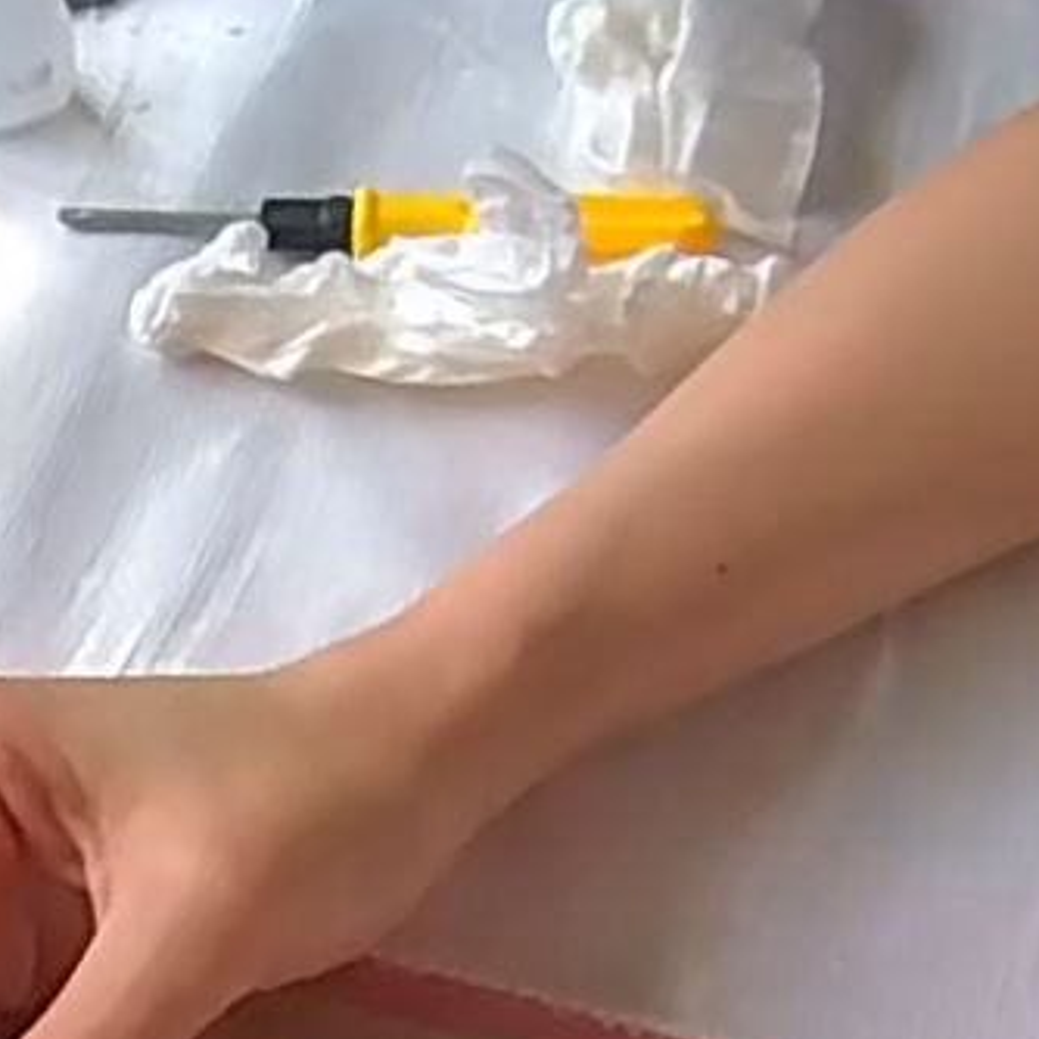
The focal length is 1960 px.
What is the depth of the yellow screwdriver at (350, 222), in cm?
43.8
